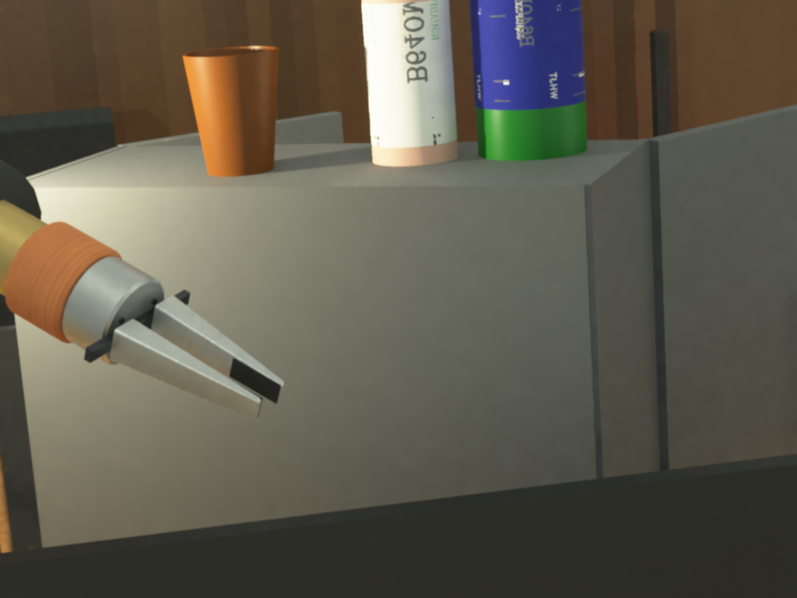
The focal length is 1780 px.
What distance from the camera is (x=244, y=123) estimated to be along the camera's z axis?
1.40m

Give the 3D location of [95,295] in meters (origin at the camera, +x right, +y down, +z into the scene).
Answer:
(-0.198, -0.002, 1.167)

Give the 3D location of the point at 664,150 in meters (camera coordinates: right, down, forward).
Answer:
(0.218, -0.121, 1.461)

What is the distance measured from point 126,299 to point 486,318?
291 millimetres

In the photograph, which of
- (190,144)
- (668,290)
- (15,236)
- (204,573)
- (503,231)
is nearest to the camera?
(204,573)

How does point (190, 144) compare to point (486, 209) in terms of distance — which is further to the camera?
point (190, 144)

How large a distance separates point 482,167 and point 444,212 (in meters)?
0.08

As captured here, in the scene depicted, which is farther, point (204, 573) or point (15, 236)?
point (15, 236)

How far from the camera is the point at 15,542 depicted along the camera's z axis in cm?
217.5

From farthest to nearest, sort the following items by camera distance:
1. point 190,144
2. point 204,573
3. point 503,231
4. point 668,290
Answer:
point 190,144 > point 668,290 > point 503,231 > point 204,573

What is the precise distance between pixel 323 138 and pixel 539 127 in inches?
15.98

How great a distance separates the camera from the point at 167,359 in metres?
1.15

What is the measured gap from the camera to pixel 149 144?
1642 millimetres

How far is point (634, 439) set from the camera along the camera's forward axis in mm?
1429

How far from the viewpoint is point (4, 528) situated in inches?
65.18

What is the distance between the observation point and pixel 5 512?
1.65 m

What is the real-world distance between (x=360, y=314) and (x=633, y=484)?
28.7 cm

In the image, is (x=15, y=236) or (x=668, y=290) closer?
(x=15, y=236)

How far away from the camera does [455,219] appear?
131.4 centimetres

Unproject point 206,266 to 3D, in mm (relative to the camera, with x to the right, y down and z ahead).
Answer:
(-150, -25, 1393)

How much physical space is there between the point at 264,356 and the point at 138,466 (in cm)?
15.5

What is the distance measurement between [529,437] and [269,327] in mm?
221

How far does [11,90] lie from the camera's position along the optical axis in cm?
392.8
